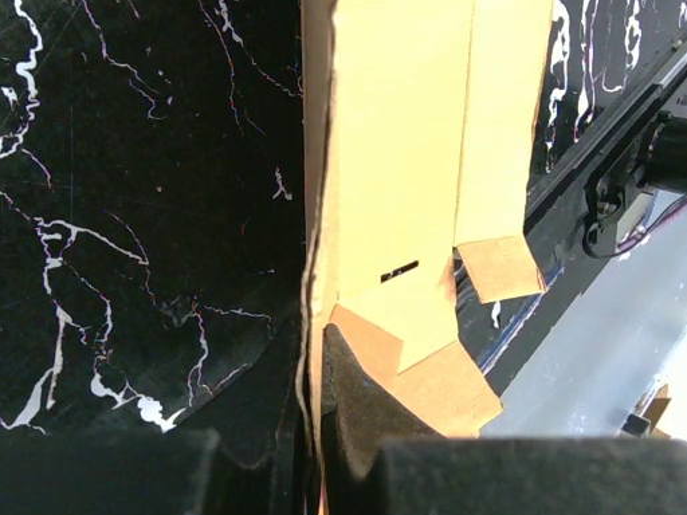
Estimate the camera's range to the spot at (424, 352).
(A) 0.174 m
(B) 0.671 m
(C) 0.342 m
C
Who's farther from the camera here, the spot at (646, 189) or the spot at (348, 267)?
(A) the spot at (348, 267)
(B) the spot at (646, 189)
B
Let me check the distance from the spot at (424, 352) to the spot at (197, 175).
(A) 0.189 m
(B) 0.295 m
A
How far is the spot at (361, 385) from the spot at (646, 189)?
(A) 0.903 m
(B) 0.516 m
B
Estimate depth: the spot at (197, 175).
(A) 0.115 m
(B) 0.645 m
(C) 0.363 m
(D) 0.204 m
D
Please report the distance between the lens and the spot at (231, 476).
(A) 0.029 m
(B) 0.040 m
B
Could you estimate how far the spot at (675, 26) is from the camera?
(A) 0.226 m
(B) 0.049 m
(C) 0.487 m
(D) 0.105 m
C
Work out how far the spot at (361, 385) is from the camera's viewpoint.
(A) 0.200 m
(B) 0.097 m
B
